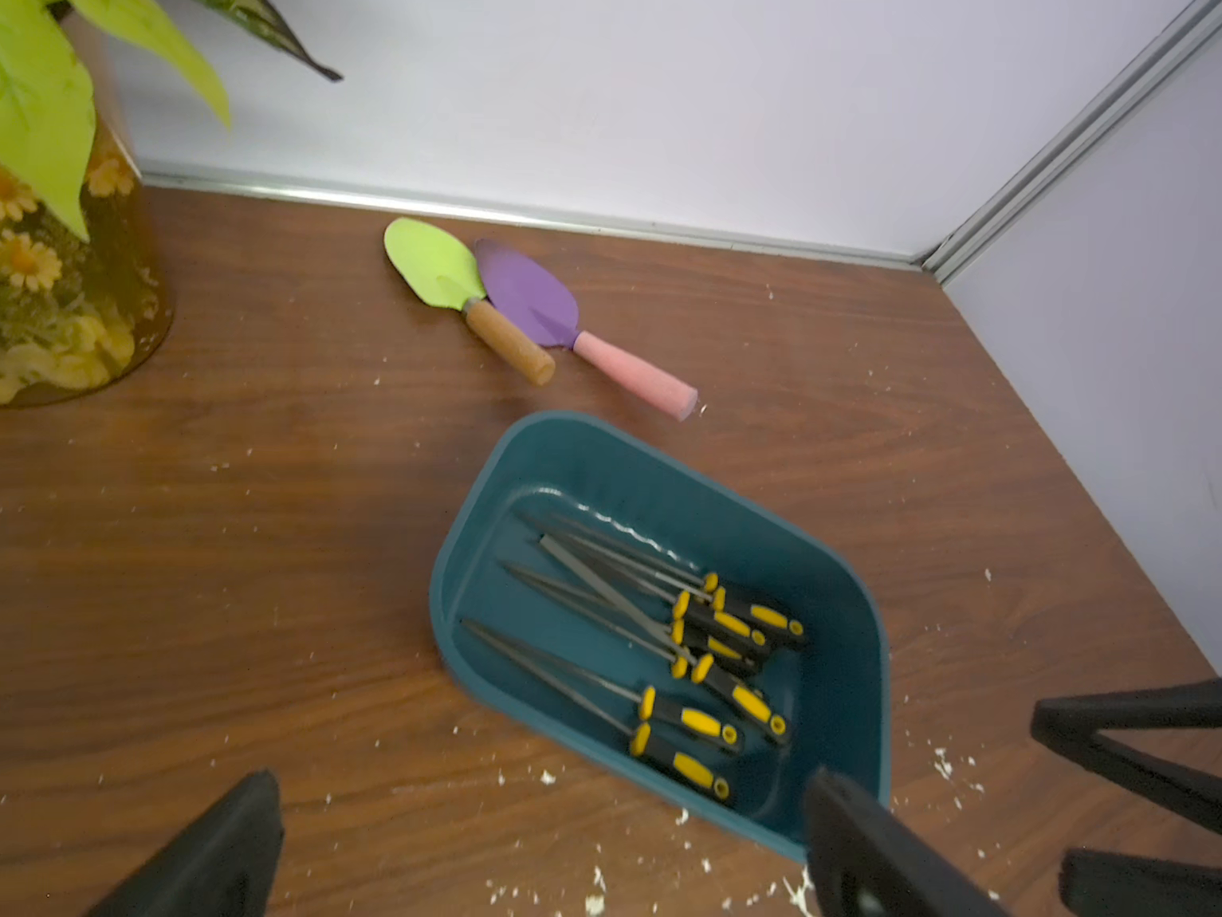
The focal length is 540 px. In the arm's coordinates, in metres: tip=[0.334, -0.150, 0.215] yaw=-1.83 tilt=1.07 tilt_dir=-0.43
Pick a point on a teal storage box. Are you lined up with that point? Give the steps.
Teal storage box: at (569, 466)
Where the gripper would land if it went straight down: (410, 831)
Gap right in the picture ≈ 0.072 m
Gap up in the picture ≈ 0.184 m
Picture right, in the arm's axes = (cos(yaw), sin(yaw)) = (cos(-1.83), sin(-1.83)) = (-0.256, -0.967)
Picture up, in the arm's axes = (-sin(yaw), cos(yaw)) = (0.967, -0.256)
Move = gap right × picture right + gap up × picture up = 0.072 × (-0.256, -0.967) + 0.184 × (0.967, -0.256) = (0.159, -0.117) m
New position = tip + move = (0.334, -0.150) + (0.159, -0.117) = (0.493, -0.267) m
Distance to move = √(0.159² + (-0.117)²) = 0.197 m
Lined up (within 0.02 m)? 0.197 ≥ 0.02, so no
